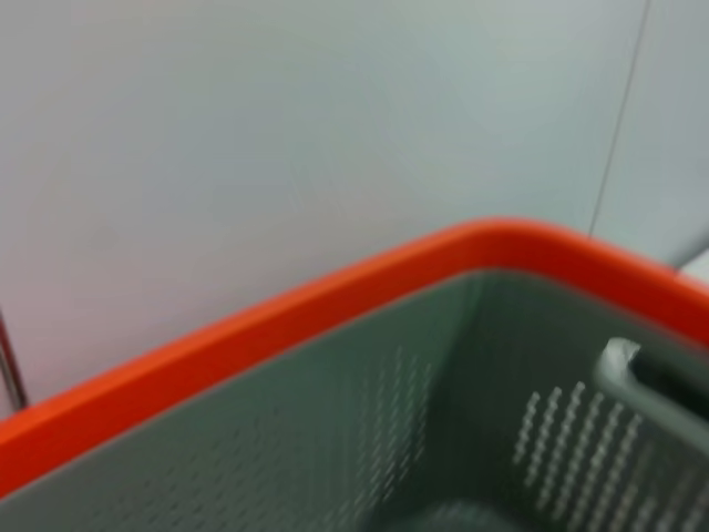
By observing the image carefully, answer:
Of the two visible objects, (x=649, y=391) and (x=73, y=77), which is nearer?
(x=73, y=77)

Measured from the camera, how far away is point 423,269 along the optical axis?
1.033 feet

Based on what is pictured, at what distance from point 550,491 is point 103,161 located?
0.970ft

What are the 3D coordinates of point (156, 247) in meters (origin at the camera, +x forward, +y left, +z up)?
(0.262, 0.074, 0.009)

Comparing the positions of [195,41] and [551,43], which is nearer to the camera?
[195,41]

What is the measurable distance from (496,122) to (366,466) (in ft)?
0.652

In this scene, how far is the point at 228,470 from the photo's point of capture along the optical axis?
293mm

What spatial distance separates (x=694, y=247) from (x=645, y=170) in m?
0.201

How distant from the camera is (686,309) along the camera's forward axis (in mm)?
293

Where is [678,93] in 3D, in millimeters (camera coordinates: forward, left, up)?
(502, -244, 131)

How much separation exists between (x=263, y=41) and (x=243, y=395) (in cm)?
13.9

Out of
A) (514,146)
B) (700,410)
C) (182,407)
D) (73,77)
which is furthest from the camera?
(514,146)

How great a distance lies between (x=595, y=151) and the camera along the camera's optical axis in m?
0.456

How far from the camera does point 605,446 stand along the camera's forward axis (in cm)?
34.6

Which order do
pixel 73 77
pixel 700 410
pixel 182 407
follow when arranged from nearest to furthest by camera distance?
1. pixel 73 77
2. pixel 182 407
3. pixel 700 410

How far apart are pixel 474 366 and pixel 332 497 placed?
102 millimetres

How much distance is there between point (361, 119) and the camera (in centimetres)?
30.3

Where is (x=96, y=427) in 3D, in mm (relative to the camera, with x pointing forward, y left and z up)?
(239, 88, -55)

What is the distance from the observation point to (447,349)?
35.5cm

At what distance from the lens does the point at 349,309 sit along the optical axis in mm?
296

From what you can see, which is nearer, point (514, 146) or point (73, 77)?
point (73, 77)

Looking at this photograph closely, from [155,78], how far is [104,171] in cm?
3.6

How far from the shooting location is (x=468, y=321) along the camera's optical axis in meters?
0.351
